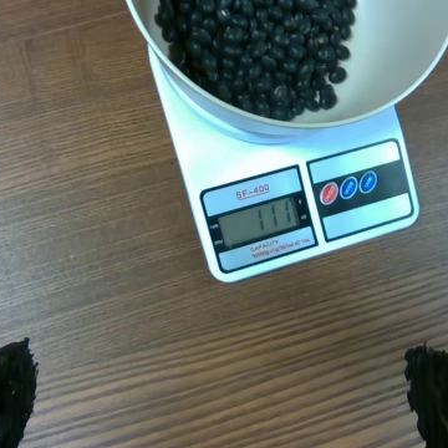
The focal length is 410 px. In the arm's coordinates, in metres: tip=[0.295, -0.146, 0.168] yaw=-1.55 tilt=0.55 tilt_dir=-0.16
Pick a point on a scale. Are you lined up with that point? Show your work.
Scale: at (295, 198)
Going straight down, the gripper lands at: (201, 296)
Offset right in the image ~ 0.060 m
Offset up in the image ~ 0.065 m
Image right, in the arm's axes = (cos(yaw), sin(yaw)) = (cos(-1.55), sin(-1.55)) = (0.021, -1.000)
Image up, in the arm's axes = (-sin(yaw), cos(yaw)) = (1.000, 0.021)
Move = offset right * image right + offset up * image up = 0.060 * (0.021, -1.000) + 0.065 * (1.000, 0.021) = (0.066, -0.059) m
Target = tip + move = (0.295, -0.146) + (0.066, -0.059) = (0.361, -0.205) m
Distance to move = sqrt(0.066**2 + (-0.059)**2) = 0.089 m
Lined up (within 0.02 m)? 0.089 >= 0.02, so no
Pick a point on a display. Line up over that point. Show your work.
Display: at (268, 218)
Going straight down, the gripper lands at: (201, 296)
Offset right in the image ~ 0.042 m
Offset up in the image ~ 0.051 m
Image right, in the arm's axes = (cos(yaw), sin(yaw)) = (cos(-1.55), sin(-1.55)) = (0.021, -1.000)
Image up, in the arm's axes = (-sin(yaw), cos(yaw)) = (1.000, 0.021)
Move = offset right * image right + offset up * image up = 0.042 * (0.021, -1.000) + 0.051 * (1.000, 0.021) = (0.052, -0.041) m
Target = tip + move = (0.295, -0.146) + (0.052, -0.041) = (0.347, -0.187) m
Distance to move = sqrt(0.052**2 + (-0.041)**2) = 0.066 m
Already lined up (within 0.02 m)? 0.066 >= 0.02, so no
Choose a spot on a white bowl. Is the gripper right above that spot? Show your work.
White bowl: at (402, 29)
Going straight down, the gripper lands at: (201, 296)
Offset right in the image ~ 0.109 m
Offset up in the image ~ 0.156 m
Image right, in the arm's axes = (cos(yaw), sin(yaw)) = (cos(-1.55), sin(-1.55)) = (0.021, -1.000)
Image up, in the arm's axes = (-sin(yaw), cos(yaw)) = (1.000, 0.021)
Move = offset right * image right + offset up * image up = 0.109 * (0.021, -1.000) + 0.156 * (1.000, 0.021) = (0.158, -0.106) m
Target = tip + move = (0.295, -0.146) + (0.158, -0.106) = (0.453, -0.252) m
Distance to move = sqrt(0.158**2 + (-0.106)**2) = 0.190 m
Lined up (within 0.02 m)? 0.190 >= 0.02, so no
